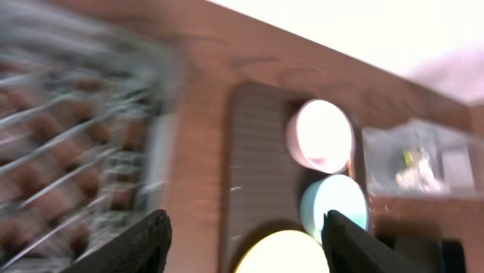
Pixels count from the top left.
The z-distance from the camera to the dish rack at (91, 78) is 28.5 cm.
Depth-wise, along the approach, the light blue bowl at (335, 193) lies in front of the fingers by 25.6 cm.
In the wrist camera view, aligning the jaws with the dish rack takes a move of 17.8 cm to the left and 0.8 cm up.
Relative to my fingers, the light blue bowl is on my right.
